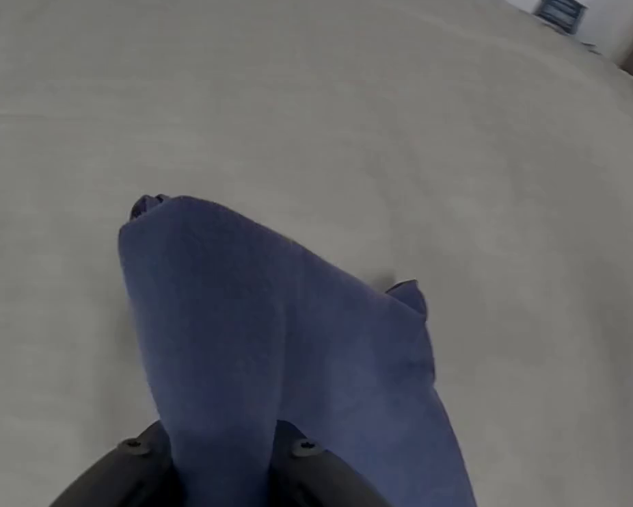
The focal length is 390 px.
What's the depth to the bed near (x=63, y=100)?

Depth: 29.2 centimeters.

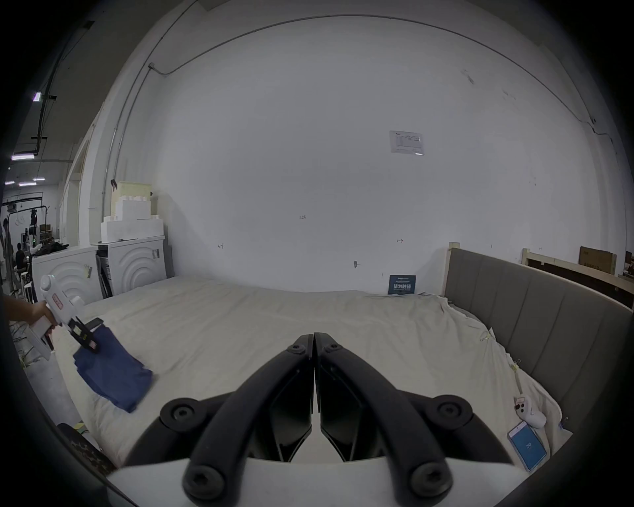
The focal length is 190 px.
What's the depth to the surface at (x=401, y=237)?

Depth: 107.2 centimeters.

